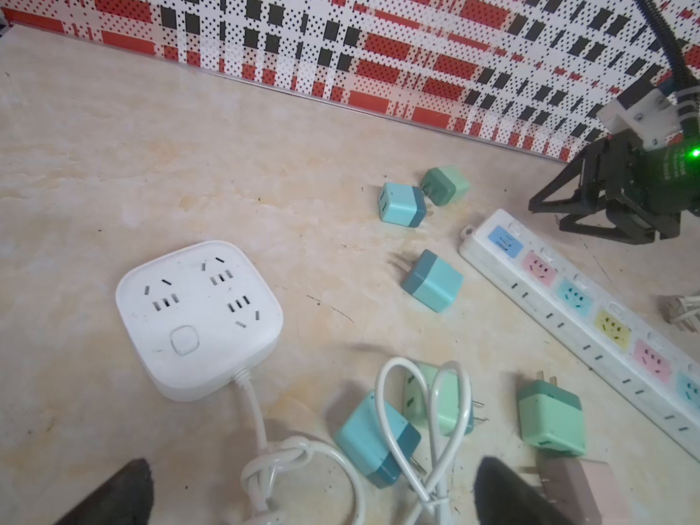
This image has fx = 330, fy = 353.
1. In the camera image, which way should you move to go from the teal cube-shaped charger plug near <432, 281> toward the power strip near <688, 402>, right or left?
Right.
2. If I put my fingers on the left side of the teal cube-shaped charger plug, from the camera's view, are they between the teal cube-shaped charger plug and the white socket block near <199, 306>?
Yes.
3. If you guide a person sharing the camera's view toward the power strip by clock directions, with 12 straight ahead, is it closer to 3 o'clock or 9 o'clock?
3 o'clock.
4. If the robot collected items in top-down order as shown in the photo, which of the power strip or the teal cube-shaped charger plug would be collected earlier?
The teal cube-shaped charger plug.
